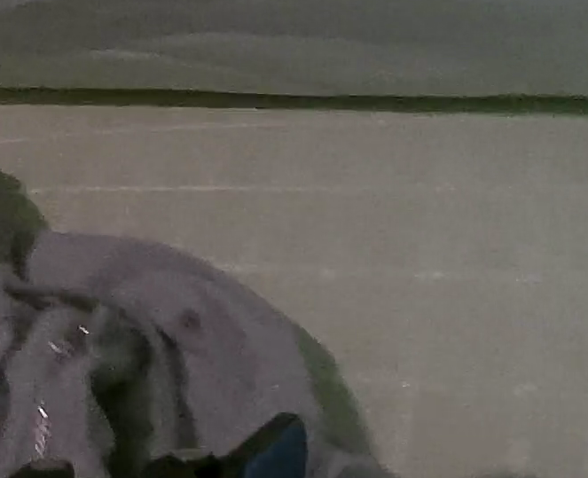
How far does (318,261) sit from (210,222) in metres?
0.058

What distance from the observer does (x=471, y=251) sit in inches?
9.40

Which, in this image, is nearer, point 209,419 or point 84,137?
point 209,419

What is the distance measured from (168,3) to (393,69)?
0.116m

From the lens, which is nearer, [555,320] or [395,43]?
[555,320]

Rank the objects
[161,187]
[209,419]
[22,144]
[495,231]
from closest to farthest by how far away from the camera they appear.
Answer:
[209,419], [495,231], [161,187], [22,144]

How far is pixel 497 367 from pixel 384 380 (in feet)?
0.122

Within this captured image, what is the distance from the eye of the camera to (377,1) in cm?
27.0

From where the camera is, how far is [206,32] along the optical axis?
0.312m

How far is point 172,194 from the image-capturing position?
0.308 meters

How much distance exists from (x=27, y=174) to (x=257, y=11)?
163 millimetres

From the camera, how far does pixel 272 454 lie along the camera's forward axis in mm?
115

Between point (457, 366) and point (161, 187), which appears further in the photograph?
point (161, 187)

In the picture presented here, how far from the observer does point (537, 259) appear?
229 millimetres

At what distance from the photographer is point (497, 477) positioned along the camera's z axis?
7.01 inches

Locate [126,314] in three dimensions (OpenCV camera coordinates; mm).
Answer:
(-61, 26, 231)

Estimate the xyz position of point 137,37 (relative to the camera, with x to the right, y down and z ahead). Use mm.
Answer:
(-86, -104, 331)

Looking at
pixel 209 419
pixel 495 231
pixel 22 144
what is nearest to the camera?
pixel 209 419

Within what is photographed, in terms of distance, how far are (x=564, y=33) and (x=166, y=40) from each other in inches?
7.65

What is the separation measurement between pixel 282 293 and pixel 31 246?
4.90 inches

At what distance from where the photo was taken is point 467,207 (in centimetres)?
25.4

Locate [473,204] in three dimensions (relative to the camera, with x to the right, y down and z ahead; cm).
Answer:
(7.1, -1.4, 25.5)

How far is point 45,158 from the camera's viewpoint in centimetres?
36.2
